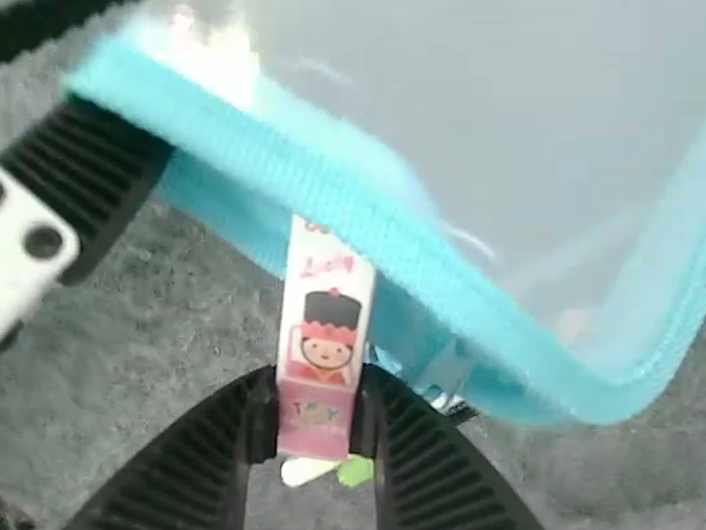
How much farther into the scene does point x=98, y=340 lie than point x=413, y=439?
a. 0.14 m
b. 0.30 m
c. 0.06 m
a
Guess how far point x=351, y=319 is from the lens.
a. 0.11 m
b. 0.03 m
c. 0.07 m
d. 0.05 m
a
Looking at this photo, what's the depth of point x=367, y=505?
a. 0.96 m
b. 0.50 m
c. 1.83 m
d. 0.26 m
d
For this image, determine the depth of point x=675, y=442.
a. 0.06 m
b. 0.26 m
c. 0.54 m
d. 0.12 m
b
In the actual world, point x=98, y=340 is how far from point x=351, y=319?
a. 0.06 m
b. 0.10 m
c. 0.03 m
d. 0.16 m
d
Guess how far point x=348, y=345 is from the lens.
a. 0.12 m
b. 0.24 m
a
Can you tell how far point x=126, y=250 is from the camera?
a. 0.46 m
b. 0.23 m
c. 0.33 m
b
